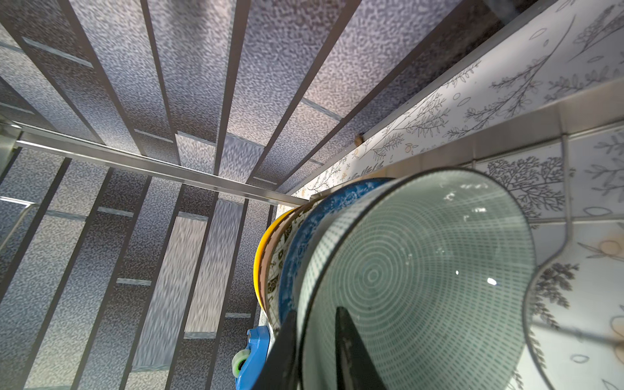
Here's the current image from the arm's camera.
Operator: Aligning with the pale green bowl at pixel [422, 270]. Lateral correction? Vertical correction?
Robot: right by 2.2 inches, then up by 0.1 inches
Operator: What's the camera depth reading for the pale green bowl at pixel [422, 270]?
Robot: 4.6 inches
